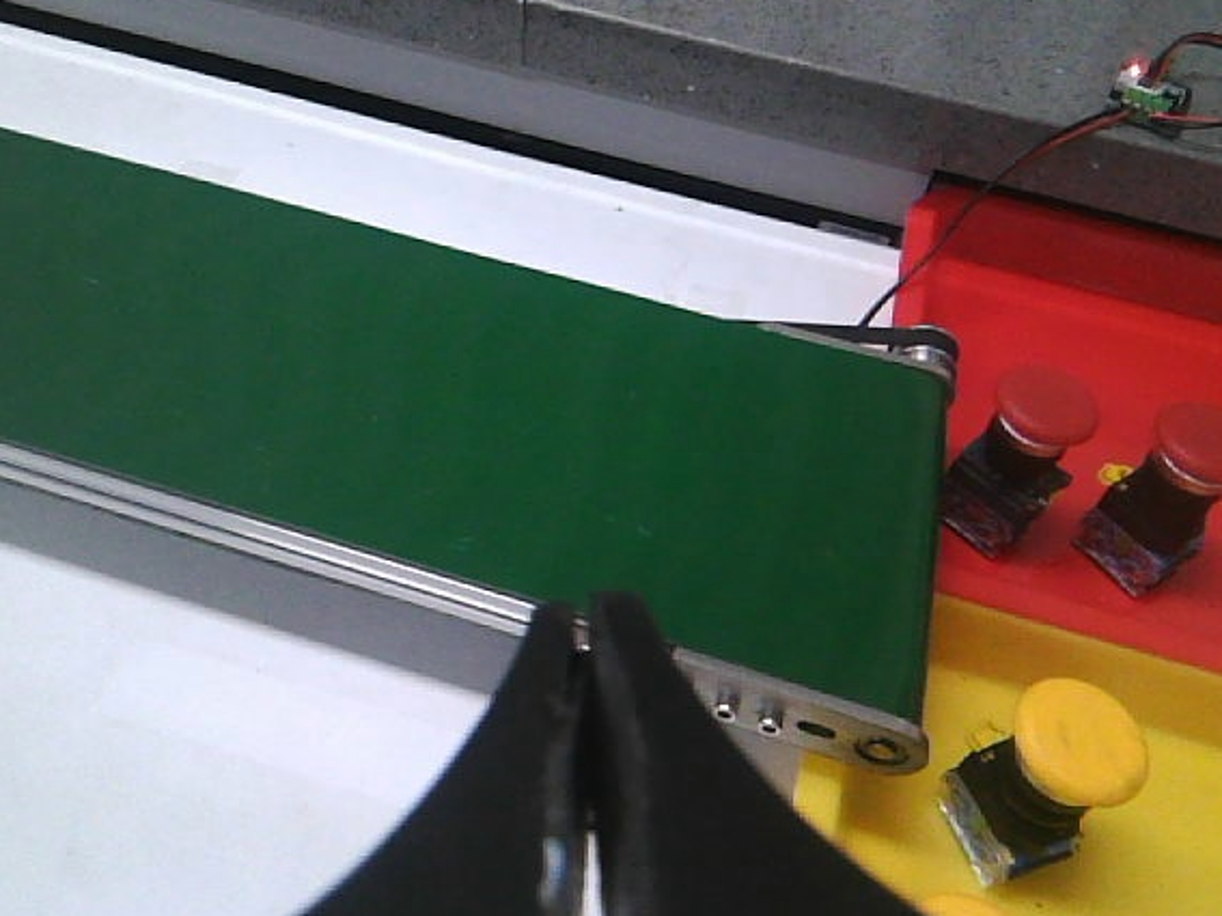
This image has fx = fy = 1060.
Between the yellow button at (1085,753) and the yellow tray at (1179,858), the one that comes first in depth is the yellow button.
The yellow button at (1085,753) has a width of 3.6 cm.
